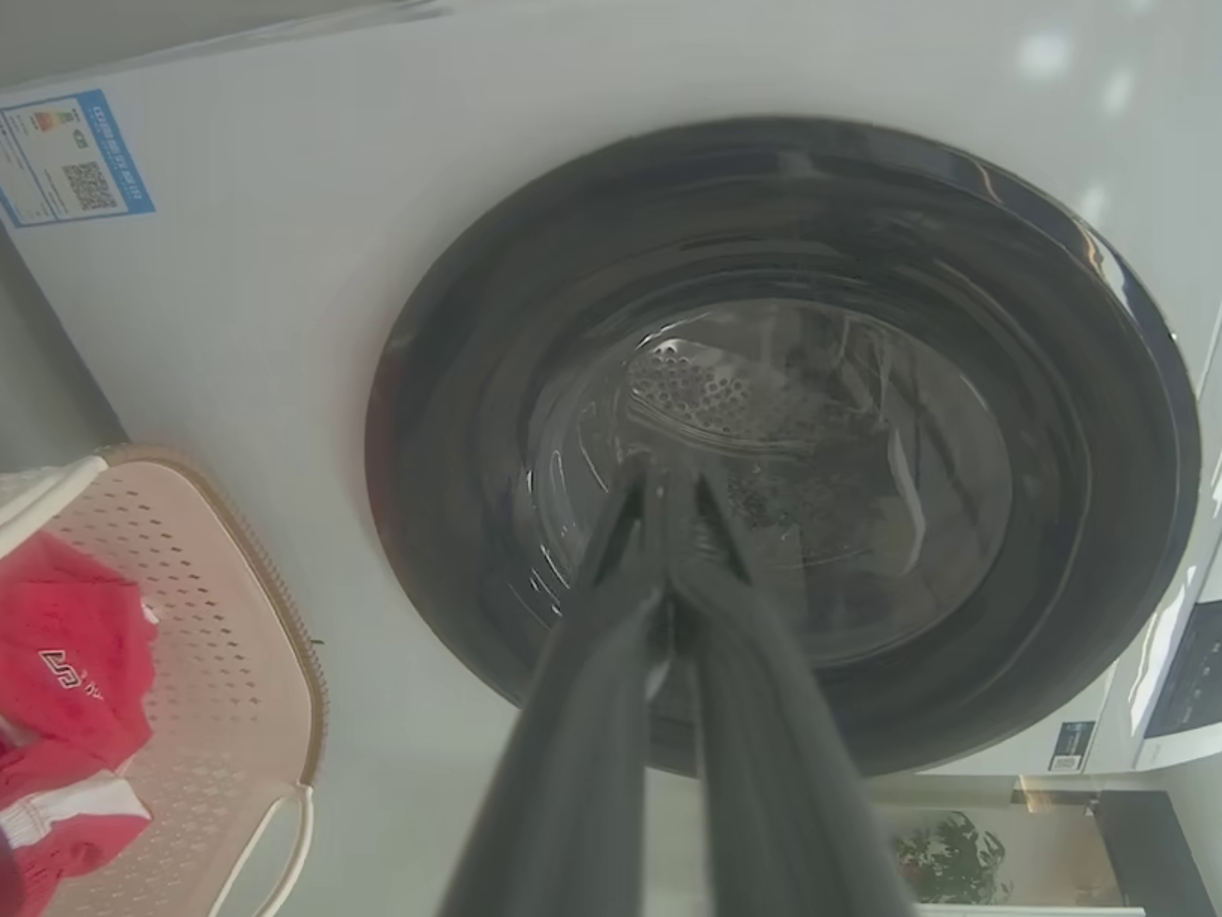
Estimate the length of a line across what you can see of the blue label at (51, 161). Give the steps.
True span: about 7.2 cm
Edges: (42, 99), (61, 221)
Apparent span = sqrt((61 - 42)^2 + (221 - 99)^2) = 123 px
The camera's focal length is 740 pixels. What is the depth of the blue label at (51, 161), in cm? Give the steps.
Depth = focal length * true span / apparent span = 740 * 7.2 / 123 = 43.3 cm
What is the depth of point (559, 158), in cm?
37.2
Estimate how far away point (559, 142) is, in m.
0.37
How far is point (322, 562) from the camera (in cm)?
57.4
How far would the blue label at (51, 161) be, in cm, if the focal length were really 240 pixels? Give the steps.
Depth = focal length * true span / apparent span = 240 * 7.2 / 123 = 14.0 cm
